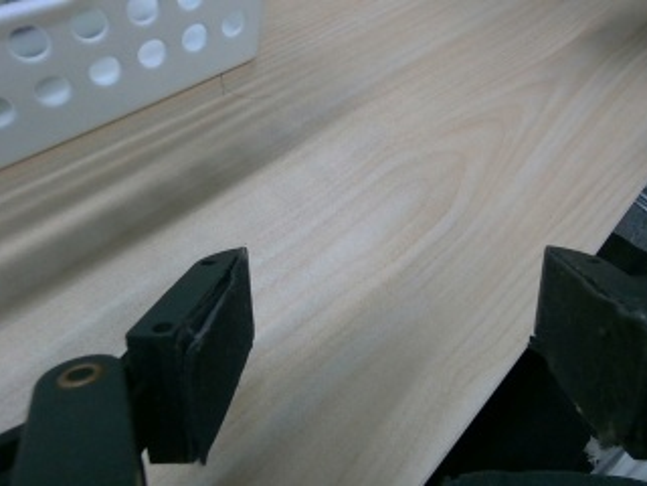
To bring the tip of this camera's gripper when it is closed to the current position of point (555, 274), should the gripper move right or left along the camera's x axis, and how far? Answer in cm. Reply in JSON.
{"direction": "right", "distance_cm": 2.8}

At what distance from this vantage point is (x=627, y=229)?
3.229ft

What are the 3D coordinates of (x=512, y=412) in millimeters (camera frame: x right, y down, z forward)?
(88, 79, 197)

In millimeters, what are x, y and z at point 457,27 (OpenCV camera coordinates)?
(67, -107, 211)

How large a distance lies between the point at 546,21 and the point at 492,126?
0.321 feet

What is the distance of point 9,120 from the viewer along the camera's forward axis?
0.126 metres

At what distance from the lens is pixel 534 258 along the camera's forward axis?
0.152 metres

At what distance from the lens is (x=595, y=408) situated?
73mm

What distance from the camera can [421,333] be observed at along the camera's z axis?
0.436 feet

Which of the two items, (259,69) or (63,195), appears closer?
(63,195)

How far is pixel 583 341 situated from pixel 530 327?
0.216 feet

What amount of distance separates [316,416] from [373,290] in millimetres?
41

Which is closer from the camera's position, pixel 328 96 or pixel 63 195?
pixel 63 195

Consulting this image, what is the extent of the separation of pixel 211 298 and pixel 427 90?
0.483 ft

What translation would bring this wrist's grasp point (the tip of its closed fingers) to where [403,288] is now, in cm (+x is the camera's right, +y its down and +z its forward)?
(0.6, 0.7, 2.7)

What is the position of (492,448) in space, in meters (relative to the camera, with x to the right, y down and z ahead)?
(0.075, 0.091, 0.187)

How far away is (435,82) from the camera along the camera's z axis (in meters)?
0.189

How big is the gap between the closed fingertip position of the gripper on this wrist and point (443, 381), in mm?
40

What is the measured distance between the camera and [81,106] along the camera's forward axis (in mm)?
138

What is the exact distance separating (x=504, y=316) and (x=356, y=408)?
0.190 ft

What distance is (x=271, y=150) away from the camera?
15.8 centimetres

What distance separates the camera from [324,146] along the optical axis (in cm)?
16.2

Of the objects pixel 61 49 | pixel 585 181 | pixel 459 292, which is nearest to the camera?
pixel 61 49

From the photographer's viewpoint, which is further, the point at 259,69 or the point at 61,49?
the point at 259,69

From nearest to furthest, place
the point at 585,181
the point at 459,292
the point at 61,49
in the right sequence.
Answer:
the point at 61,49 < the point at 459,292 < the point at 585,181

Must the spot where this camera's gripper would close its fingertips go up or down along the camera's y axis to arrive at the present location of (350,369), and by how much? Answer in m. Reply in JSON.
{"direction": "down", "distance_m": 0.028}

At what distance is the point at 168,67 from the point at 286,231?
67 millimetres
